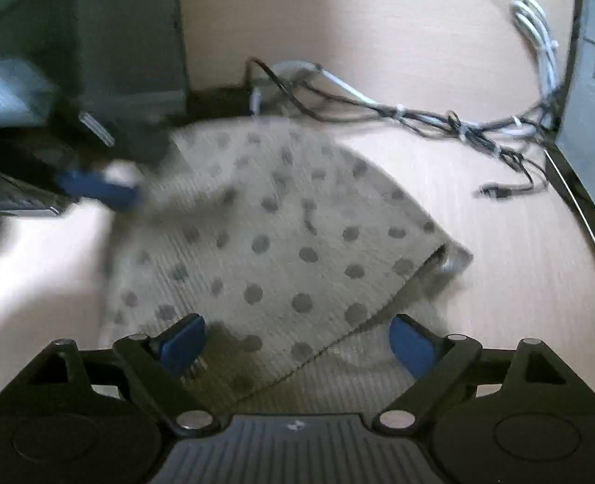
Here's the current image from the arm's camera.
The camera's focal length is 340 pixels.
Quick one: depth of the table at pixel <522, 276>? I need it in centimeters. Tell me briefly.
Answer:
Its depth is about 21.7 centimeters.
What's the range from the camera to the spot at pixel <47, 312>? I need it in centimeters. Tell me briefly.
Answer:
The spot at pixel <47, 312> sits about 21.4 centimeters away.
Need depth of the spot at pixel <68, 261> from the camera. I need it in centimeters. Tell me briefly.
Answer:
The camera is 25.6 centimeters from the spot at pixel <68, 261>.
What's the distance from my viewpoint to the spot at pixel <582, 147>? I need it in centimeters. Tell me briefly.
Answer:
The camera is 23.6 centimeters from the spot at pixel <582, 147>.
Is the spot at pixel <479, 295> in excess of 50 centimeters from the lens? Return a boolean.
Answer:
false
How far into the scene is the spot at pixel <76, 231>, counting from the camera? I need it in centimeters. Tell me briefly.
Answer:
Close to 28.6 centimeters.
The spot at pixel <400, 53>: less than 70 centimeters from camera? Return a boolean.
Answer:
true
How far from the spot at pixel <47, 312> is the spot at pixel <76, 231>? I need it in centimeters. Tell me briefly.
Answer:
Roughly 9.9 centimeters in a straight line.
